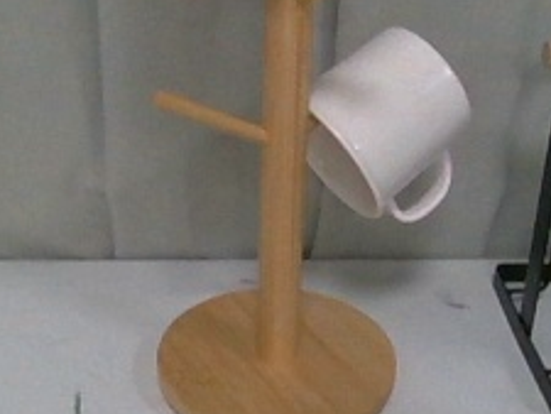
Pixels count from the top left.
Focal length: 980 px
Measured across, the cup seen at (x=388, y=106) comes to 8.2 centimeters.
